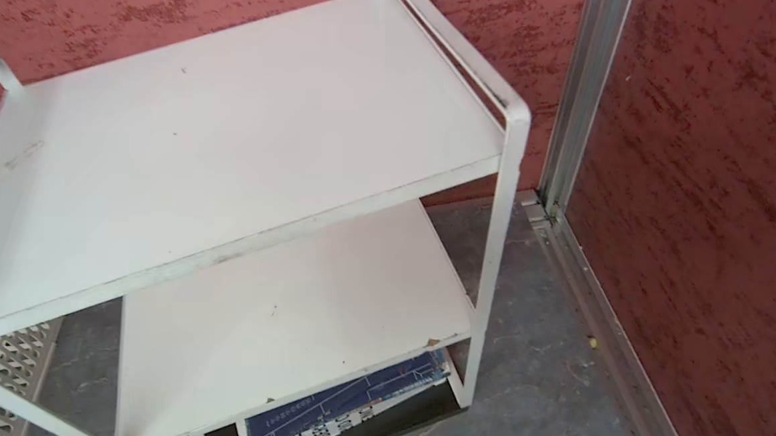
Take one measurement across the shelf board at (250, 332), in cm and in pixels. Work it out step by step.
Real size ~ 28.9 cm
Edges: (119, 380), (449, 262)
Apparent size = sqrt((449 - 119)**2 + (380 - 262)**2) = 350 px
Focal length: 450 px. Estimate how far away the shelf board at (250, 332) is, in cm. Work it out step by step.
Distance = focal length * real size / apparent size = 450 * 28.9 / 350 = 37.2 cm
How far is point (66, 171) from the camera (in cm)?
26.0
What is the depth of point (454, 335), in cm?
35.5
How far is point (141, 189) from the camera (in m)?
0.243
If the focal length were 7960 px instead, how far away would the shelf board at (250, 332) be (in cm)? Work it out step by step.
Distance = focal length * real size / apparent size = 7960 * 28.9 / 350 = 657.3 cm
